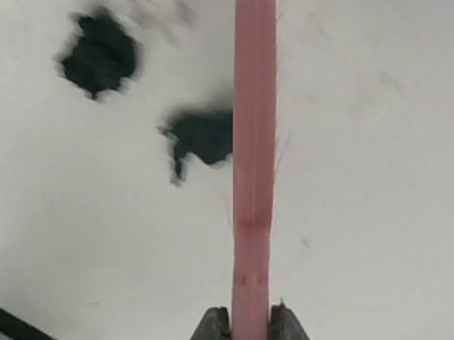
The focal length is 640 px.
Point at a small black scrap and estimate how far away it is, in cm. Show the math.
Pixel: (101, 61)
Opposite edges: (74, 83), (119, 26)
Size in pixels = √((119 - 74)² + (83 - 26)²) = 73 px
Actual size ≈ 3.6 cm
Distance = focal length × actual size / size in pixels = 640 × 3.6 / 73 = 31.6 cm
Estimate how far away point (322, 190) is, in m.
0.367
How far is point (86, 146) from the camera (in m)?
0.342
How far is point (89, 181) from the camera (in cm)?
35.4
